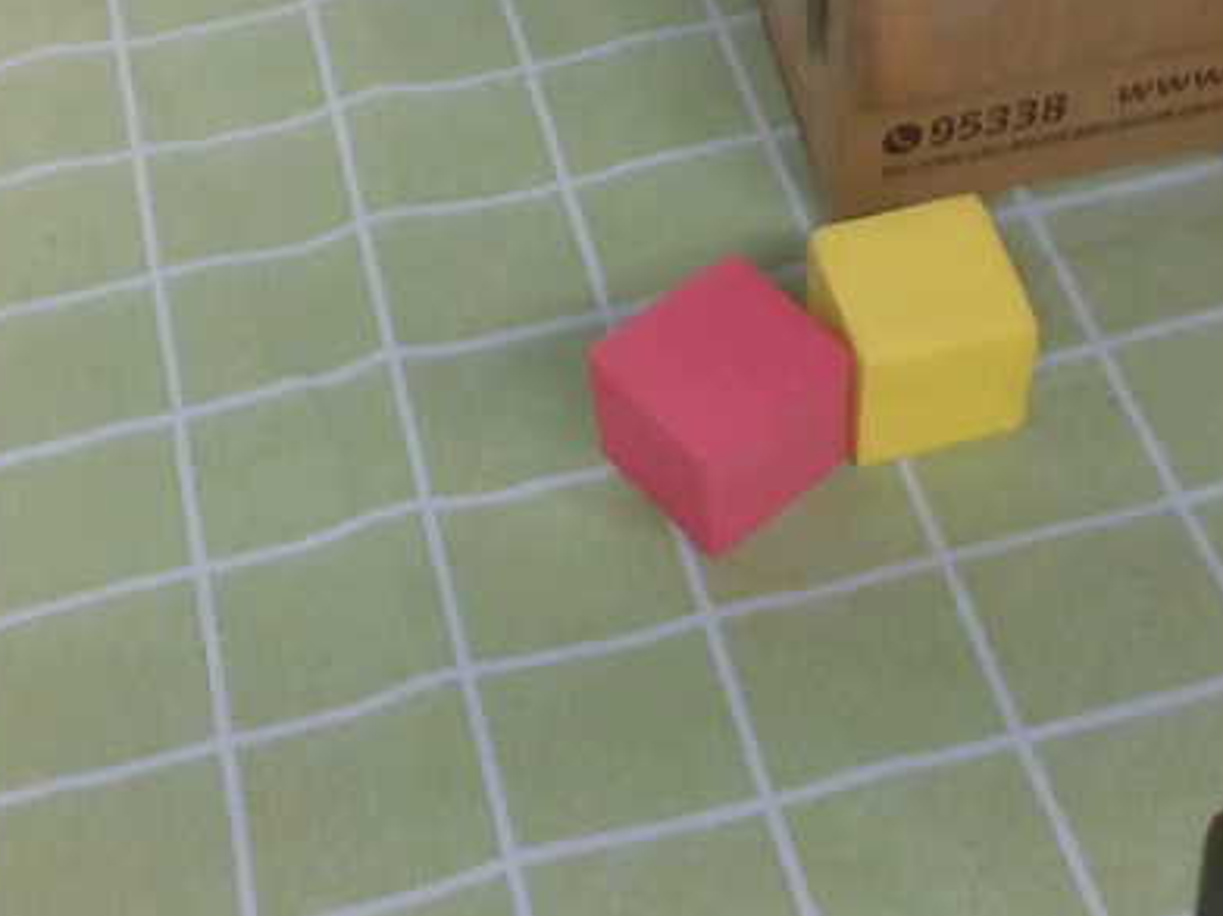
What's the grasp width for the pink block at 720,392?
5.2 centimeters
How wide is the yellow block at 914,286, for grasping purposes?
3.7 centimeters
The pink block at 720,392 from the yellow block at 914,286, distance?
4.7 centimeters
